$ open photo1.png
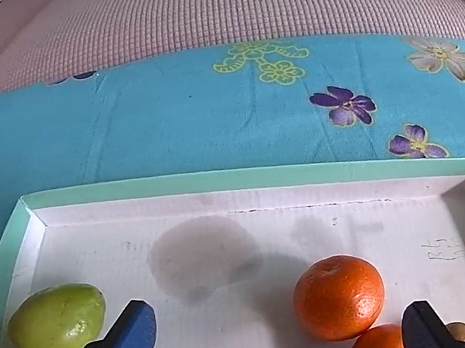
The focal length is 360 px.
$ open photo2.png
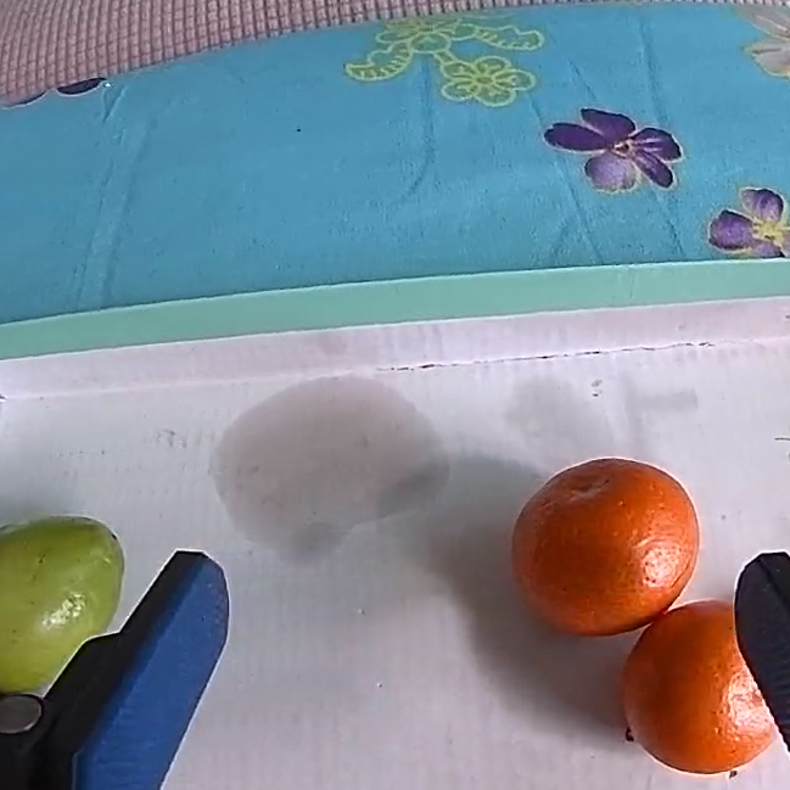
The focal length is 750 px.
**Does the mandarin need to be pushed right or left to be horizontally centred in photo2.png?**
left

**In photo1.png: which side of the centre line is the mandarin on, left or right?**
right

